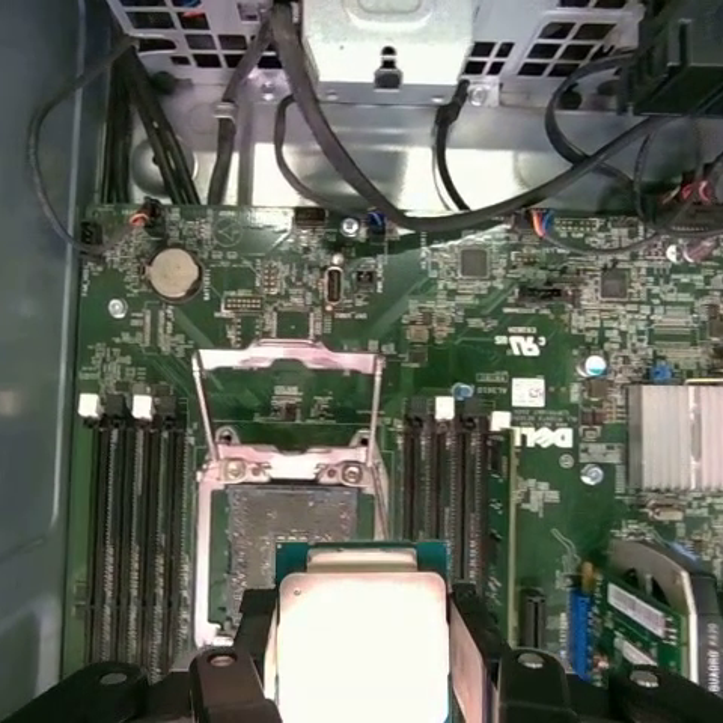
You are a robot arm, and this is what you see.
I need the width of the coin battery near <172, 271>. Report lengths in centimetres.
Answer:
2.2cm
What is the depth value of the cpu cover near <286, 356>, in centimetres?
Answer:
24.2cm
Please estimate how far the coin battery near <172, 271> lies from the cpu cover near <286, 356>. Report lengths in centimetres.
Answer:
5.7cm
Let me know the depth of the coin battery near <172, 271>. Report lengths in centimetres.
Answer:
24.0cm
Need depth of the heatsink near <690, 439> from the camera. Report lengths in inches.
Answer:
9.1in
